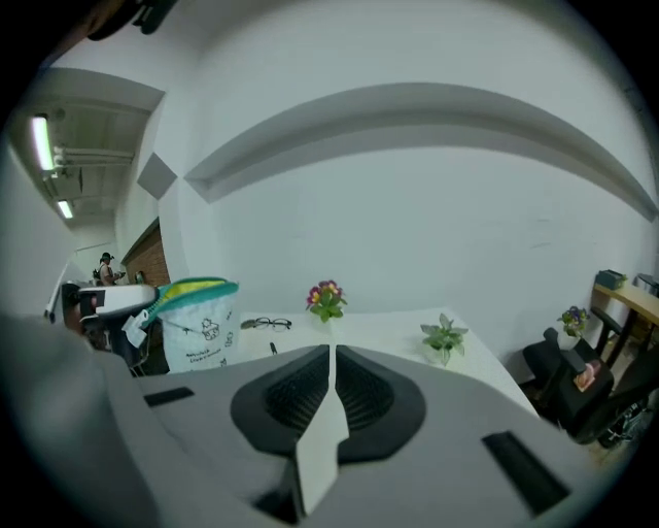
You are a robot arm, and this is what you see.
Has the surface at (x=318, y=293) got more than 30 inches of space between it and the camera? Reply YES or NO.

NO

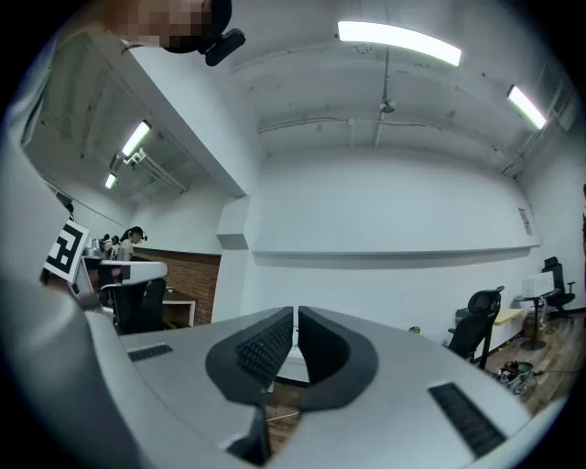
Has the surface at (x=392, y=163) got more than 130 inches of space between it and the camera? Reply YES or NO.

NO

